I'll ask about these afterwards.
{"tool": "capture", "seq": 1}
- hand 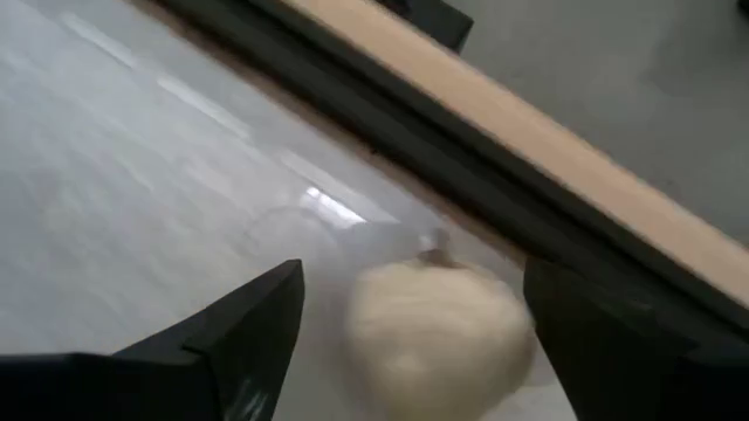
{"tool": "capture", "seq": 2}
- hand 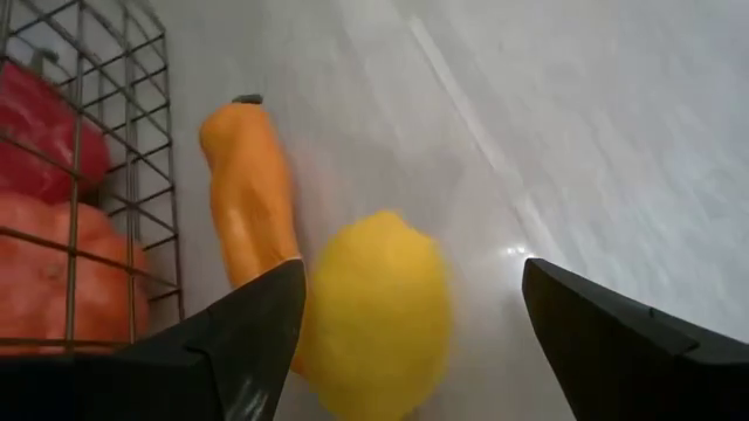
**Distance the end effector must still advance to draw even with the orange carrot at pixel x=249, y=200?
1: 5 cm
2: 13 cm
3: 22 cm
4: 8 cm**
1

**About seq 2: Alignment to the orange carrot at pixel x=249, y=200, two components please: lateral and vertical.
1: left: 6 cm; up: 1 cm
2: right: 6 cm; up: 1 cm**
1

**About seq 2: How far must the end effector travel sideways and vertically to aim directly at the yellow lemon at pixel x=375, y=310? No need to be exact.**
left: 1 cm; down: 1 cm

